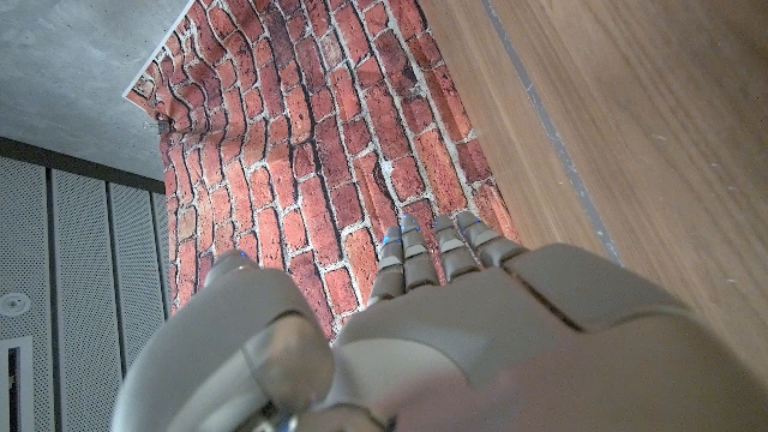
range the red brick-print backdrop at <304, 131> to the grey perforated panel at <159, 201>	131.5 centimetres
